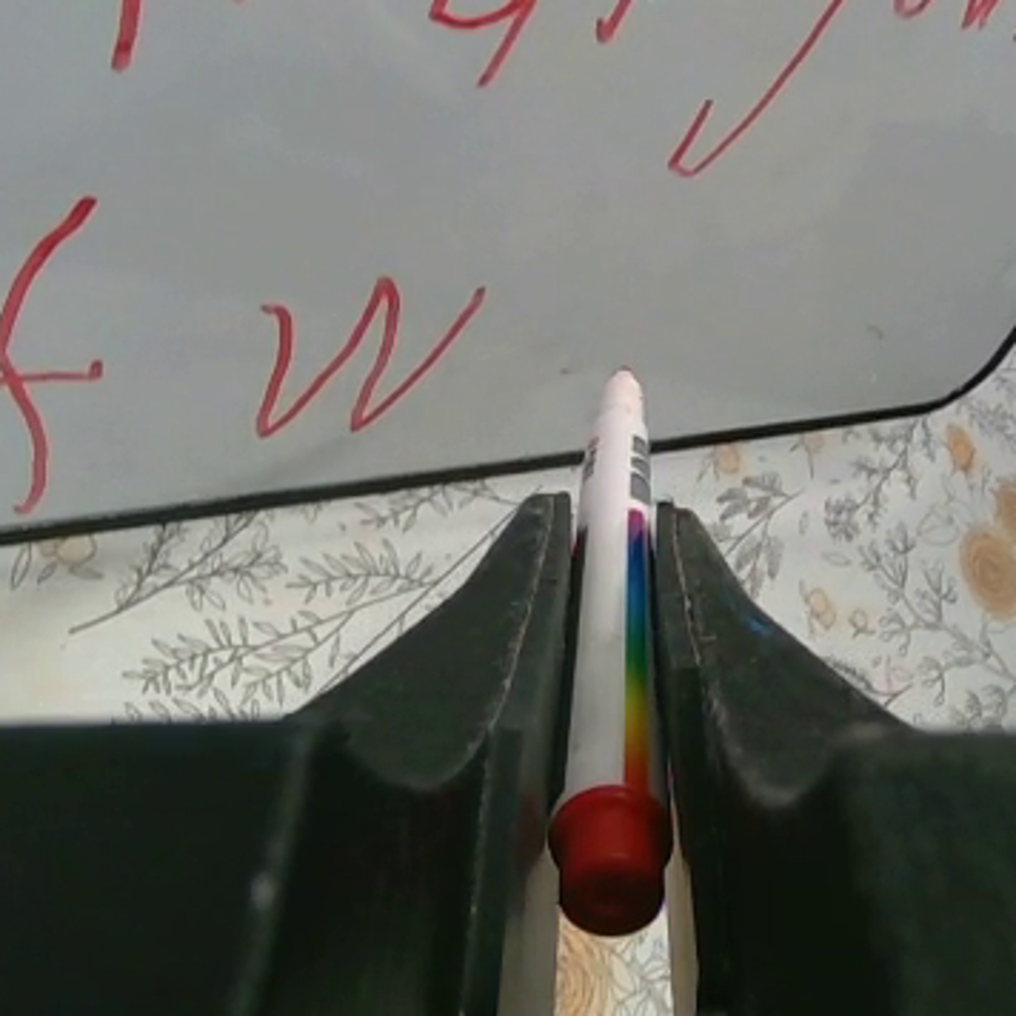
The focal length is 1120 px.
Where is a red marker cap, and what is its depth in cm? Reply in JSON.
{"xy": [612, 837], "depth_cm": 8.8}
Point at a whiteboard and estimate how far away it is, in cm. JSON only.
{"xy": [523, 47], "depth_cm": 18.9}
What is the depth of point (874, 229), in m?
0.281
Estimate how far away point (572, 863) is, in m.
0.087
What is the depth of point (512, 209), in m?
0.219
